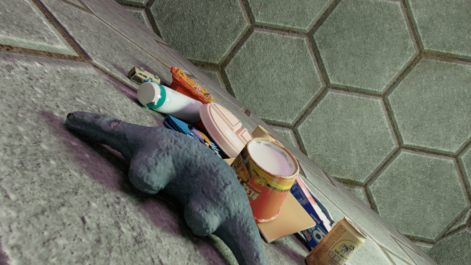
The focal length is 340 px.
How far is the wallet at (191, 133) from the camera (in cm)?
79.8
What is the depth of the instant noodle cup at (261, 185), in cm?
64.2
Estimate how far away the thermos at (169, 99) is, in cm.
86.7
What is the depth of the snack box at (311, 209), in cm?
77.6
